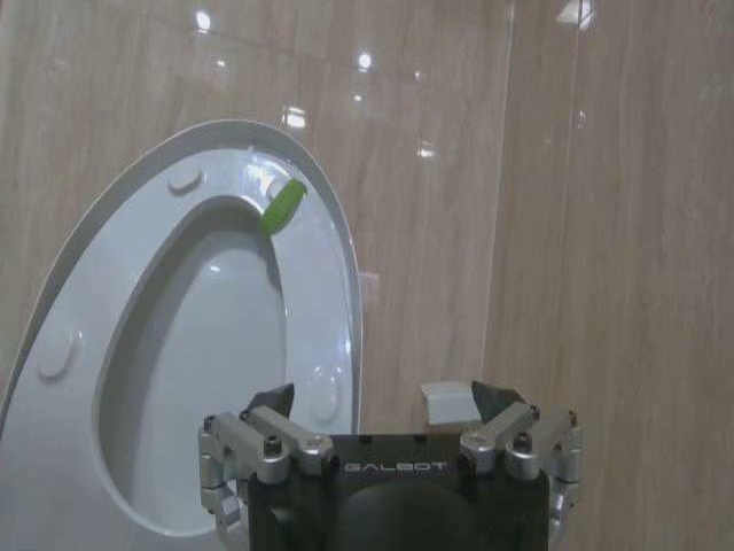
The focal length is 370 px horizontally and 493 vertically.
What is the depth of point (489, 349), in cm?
78.3
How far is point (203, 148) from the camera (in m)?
0.52
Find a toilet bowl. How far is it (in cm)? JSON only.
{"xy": [177, 310], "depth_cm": 48.8}
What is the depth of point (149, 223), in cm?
46.3
